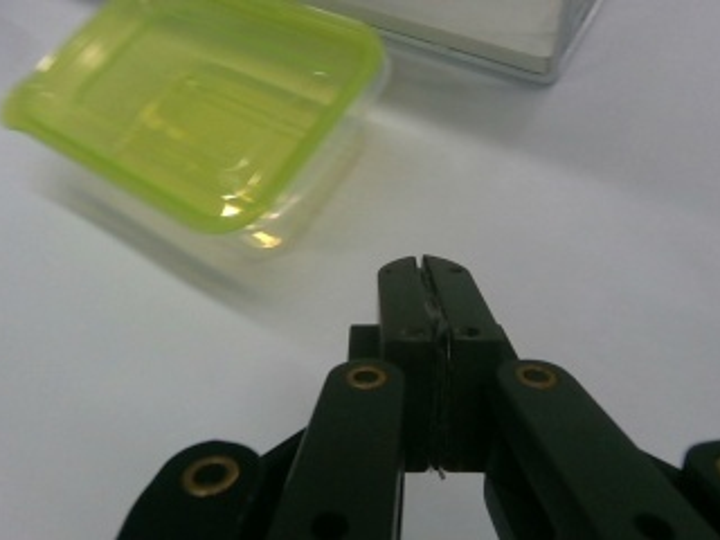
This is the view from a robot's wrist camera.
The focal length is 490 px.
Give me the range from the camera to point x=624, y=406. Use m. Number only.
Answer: 0.169
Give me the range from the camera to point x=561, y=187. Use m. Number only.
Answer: 0.208
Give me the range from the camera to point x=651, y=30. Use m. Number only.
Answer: 0.232
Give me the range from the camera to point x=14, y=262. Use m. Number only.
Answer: 0.250
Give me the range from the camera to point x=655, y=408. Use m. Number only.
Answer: 0.167
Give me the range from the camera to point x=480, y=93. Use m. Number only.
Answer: 0.238
